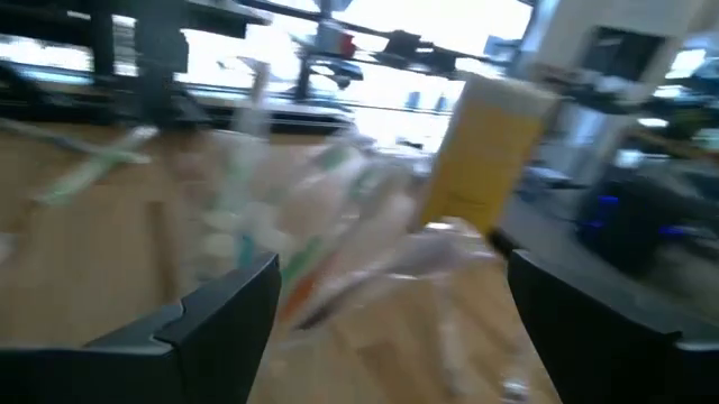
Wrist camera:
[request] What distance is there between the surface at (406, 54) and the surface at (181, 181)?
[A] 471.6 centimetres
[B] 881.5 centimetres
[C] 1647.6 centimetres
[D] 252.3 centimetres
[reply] D
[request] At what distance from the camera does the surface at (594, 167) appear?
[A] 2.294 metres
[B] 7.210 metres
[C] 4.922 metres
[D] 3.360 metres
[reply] D
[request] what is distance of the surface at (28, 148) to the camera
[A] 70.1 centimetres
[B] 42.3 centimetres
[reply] B
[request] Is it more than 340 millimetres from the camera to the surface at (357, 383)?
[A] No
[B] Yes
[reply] A
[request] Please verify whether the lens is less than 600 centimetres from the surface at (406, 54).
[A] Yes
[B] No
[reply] A
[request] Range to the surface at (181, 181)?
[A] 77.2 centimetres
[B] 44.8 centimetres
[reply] B
